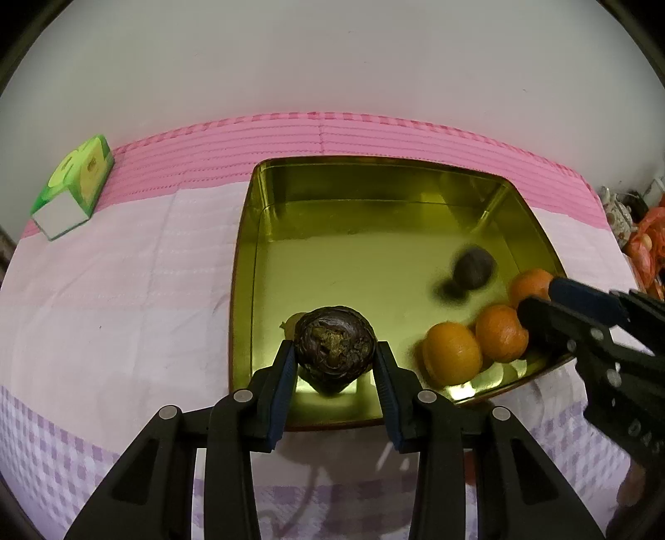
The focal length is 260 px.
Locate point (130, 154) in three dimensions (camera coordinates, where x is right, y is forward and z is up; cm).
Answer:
(-31.3, 26.4, 19.4)

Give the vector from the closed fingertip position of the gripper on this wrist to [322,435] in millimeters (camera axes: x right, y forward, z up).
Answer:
(-6, 1, -57)

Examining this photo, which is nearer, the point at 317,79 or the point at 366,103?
the point at 317,79

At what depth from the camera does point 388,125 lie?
306 mm

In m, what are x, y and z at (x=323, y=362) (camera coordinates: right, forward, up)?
(-0.004, 0.106, -0.035)

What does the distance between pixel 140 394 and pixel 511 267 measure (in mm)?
328

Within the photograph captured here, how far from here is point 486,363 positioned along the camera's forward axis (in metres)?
0.158

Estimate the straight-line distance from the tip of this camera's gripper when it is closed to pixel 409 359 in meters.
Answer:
0.060

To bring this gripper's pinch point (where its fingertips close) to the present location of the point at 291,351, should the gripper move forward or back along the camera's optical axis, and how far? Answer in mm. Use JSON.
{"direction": "back", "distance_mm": 20}

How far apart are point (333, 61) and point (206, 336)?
0.350 m

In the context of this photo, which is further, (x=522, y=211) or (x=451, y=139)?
(x=451, y=139)

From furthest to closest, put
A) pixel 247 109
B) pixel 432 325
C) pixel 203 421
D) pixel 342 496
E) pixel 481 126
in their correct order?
pixel 481 126
pixel 247 109
pixel 432 325
pixel 342 496
pixel 203 421

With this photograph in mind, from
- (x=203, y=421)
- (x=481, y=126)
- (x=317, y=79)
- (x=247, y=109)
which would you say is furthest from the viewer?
(x=481, y=126)

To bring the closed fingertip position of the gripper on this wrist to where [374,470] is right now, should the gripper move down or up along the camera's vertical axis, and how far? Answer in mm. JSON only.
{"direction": "down", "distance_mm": 79}

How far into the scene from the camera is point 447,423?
0.062 metres

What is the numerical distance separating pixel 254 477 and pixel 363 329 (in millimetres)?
113

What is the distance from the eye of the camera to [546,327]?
0.093 metres

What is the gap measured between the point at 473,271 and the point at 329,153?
0.198 metres

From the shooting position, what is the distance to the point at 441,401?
7.4 centimetres

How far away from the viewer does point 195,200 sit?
0.216m

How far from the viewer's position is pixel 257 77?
253 millimetres

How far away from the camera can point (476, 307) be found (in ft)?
0.590

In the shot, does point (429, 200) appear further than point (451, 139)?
No

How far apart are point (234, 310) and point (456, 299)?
0.515ft

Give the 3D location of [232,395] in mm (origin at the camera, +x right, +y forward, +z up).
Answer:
(-34, 77, -39)

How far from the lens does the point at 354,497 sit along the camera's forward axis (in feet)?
0.367

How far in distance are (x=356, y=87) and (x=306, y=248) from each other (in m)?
0.263
